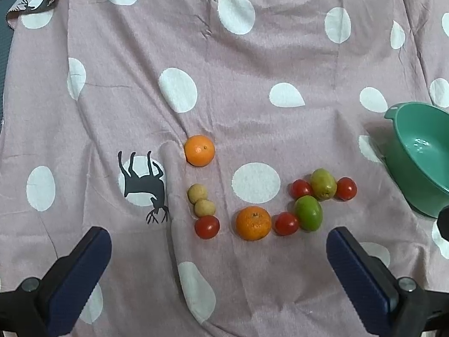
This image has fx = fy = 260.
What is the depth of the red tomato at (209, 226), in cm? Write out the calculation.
True span ≈ 3.1 cm
Edge pixels: (194, 229), (220, 225)
Apparent span = sqrt((220 - 194)^2 + (229 - 225)^2) = 26 px
Depth = focal length * true span / apparent span = 260 * 3.1 / 26 = 31.0 cm
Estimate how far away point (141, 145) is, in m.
0.360
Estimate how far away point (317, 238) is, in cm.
29.1
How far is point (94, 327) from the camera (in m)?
0.221
